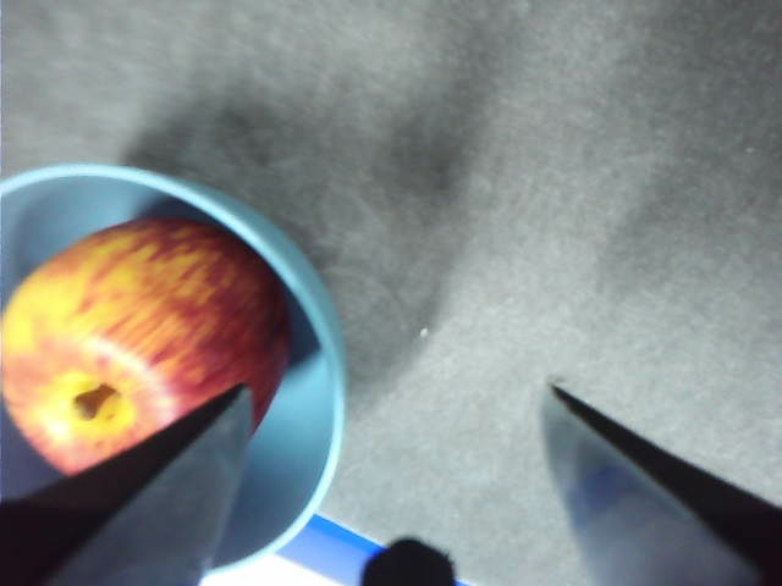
**Question:** How far across, left or right, is the apple from the jaws? Reply in plain English.
**Answer:** Seen from the wrist camera, the apple is offset from the fingertips by 5.8 cm left.

**Question:** What left/right and up/down correction puts the blue bowl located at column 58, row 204 dead ahead of the jaws? Reply in plain English.
**Answer:** To aim the arm at the blue bowl, jog it 10.1 cm left and 3.7 cm up.

**Question:** Guess how far the apple is from the lens. Reply in plain English.
**Answer:** The apple has a depth from the camera of 13.1 cm.

**Question:** by how far is the apple above or below the gripper axis in the wrist cam image
Reply in plain English.
**Answer:** In the gripper's own frame, the apple's up/down displacement from the approach line is 2.0 cm up.

